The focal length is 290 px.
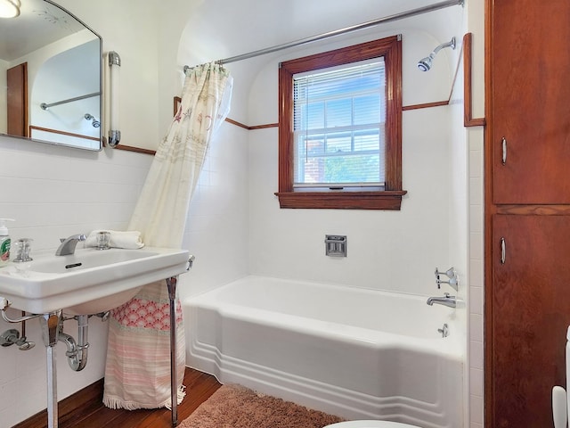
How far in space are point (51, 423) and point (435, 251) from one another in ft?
6.94

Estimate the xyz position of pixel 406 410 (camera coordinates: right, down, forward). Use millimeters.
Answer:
(551, 891, 1303)

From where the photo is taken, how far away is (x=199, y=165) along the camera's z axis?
1.64m

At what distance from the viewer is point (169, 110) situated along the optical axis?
1.82 meters

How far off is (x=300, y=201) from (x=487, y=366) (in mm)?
1583

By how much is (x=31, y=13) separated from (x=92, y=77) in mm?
305

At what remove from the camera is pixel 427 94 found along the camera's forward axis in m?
1.97

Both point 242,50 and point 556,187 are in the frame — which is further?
point 242,50

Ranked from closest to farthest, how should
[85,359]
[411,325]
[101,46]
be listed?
[85,359] → [101,46] → [411,325]

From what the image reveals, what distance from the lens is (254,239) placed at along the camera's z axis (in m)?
2.56

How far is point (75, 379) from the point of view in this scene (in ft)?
4.89

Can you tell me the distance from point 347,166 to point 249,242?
1.07 m

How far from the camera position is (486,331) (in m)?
1.08

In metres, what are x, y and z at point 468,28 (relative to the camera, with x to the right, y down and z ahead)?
(0.70, -0.71, 1.10)

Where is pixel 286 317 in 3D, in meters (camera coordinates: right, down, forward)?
(0.01, 0.57, 1.57)

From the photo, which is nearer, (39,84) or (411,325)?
(39,84)

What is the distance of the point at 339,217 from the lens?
224 centimetres

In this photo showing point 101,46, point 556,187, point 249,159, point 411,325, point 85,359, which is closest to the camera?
point 556,187

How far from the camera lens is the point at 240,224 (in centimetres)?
244

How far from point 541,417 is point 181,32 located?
251 cm

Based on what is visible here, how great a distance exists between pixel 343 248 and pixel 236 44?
5.62 feet

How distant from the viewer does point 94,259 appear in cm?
136

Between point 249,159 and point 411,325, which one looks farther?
point 249,159
